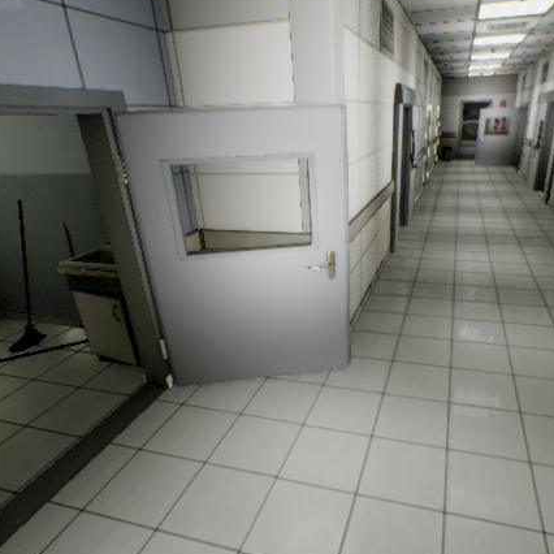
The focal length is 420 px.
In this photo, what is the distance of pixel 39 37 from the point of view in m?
2.47

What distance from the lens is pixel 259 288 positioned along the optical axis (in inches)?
127

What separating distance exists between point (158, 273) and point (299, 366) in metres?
1.33

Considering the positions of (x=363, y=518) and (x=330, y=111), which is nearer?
(x=363, y=518)

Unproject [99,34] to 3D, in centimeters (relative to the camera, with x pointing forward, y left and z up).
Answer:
(283, 104, 145)

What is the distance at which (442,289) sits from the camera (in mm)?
4977

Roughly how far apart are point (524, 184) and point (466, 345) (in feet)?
34.0

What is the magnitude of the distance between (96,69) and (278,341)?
216 cm

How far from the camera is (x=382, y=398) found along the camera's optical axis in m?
3.09

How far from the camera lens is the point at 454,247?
6.52m

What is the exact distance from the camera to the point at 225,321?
10.9ft

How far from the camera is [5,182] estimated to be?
450 centimetres

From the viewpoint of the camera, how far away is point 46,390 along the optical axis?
3.70 metres

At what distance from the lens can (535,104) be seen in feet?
39.4

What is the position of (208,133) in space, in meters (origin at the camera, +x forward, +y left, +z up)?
(2.86, 0.41, 0.91)

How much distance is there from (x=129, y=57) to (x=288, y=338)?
224 cm

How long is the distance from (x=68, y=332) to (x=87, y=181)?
5.53ft

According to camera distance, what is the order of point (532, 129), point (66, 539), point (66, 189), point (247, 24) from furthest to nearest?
1. point (532, 129)
2. point (66, 189)
3. point (247, 24)
4. point (66, 539)

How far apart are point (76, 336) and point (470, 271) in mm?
4889

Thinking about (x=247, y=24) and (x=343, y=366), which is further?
(x=343, y=366)

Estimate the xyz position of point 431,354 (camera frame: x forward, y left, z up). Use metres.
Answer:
(3.61, -1.42, -0.72)

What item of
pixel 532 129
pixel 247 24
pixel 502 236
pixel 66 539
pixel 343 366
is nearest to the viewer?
pixel 66 539

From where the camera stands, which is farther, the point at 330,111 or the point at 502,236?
the point at 502,236
